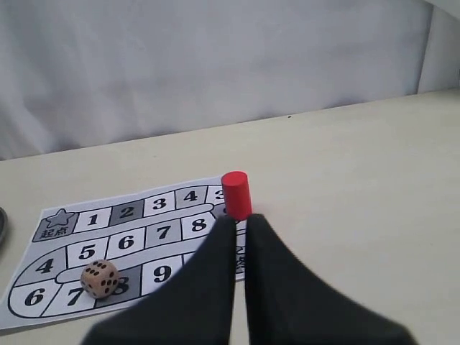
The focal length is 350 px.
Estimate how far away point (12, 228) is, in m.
0.51
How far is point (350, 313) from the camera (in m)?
0.06
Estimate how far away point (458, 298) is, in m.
0.31
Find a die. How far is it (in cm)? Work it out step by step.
Pixel: (99, 277)
Edges: (86, 265), (113, 292)
Size in pixels = √((113 - 86)² + (292 - 265)²) = 38 px
Physical size ≈ 4.0 cm
Depth = focal length × physical size / size in pixels = 350 × 4.0 / 38 = 36.8 cm
